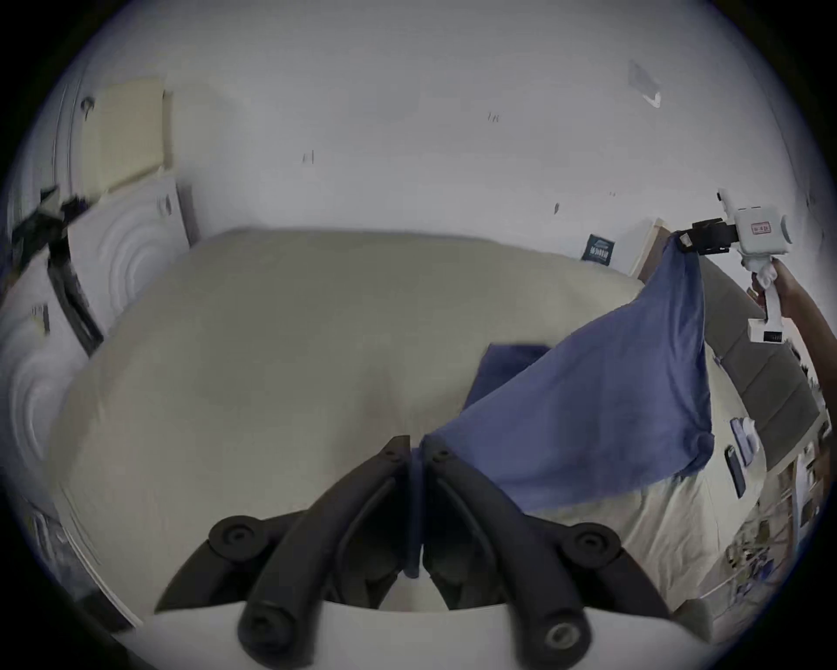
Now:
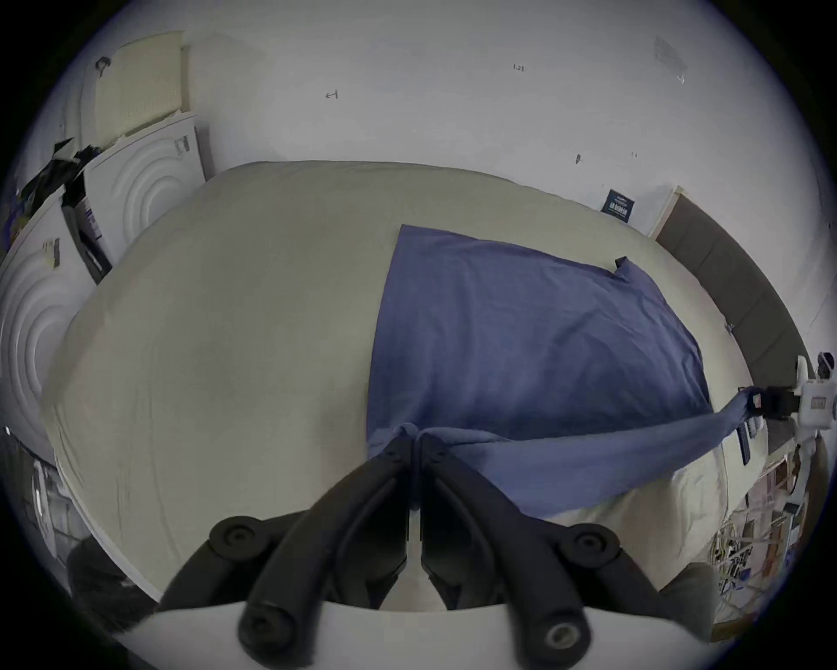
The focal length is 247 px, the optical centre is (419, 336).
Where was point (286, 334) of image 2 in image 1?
[275, 461]
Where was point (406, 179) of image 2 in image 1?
[385, 254]
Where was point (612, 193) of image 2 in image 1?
[592, 237]
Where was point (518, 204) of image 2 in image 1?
[497, 273]
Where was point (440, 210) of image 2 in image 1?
[418, 297]
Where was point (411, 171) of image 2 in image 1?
[390, 242]
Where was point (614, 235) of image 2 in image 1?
[596, 281]
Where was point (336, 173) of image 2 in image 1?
[315, 249]
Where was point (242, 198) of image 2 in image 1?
[223, 278]
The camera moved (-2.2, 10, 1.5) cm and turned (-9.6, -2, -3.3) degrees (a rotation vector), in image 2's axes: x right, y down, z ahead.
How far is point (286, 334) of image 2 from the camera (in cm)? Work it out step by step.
Same point in image 1: (275, 461)
Lens distortion: too large to triangulate
Depth by eye ≈ 25.4 cm
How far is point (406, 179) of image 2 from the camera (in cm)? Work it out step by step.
Same point in image 1: (385, 254)
Lens distortion: too large to triangulate
Depth by eye ≈ 61.8 cm
